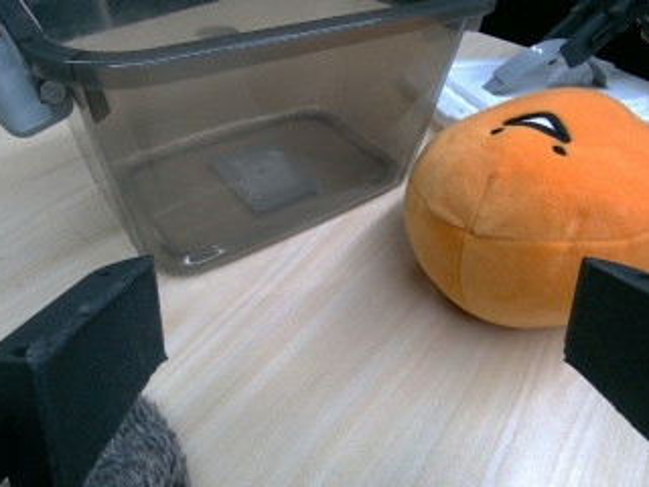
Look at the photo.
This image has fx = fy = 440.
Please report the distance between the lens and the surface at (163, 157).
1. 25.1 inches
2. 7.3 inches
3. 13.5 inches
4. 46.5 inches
2. 7.3 inches

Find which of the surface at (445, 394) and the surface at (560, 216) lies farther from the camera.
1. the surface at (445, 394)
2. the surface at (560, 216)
1. the surface at (445, 394)

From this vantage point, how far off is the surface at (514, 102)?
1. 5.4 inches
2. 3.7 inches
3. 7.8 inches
3. 7.8 inches

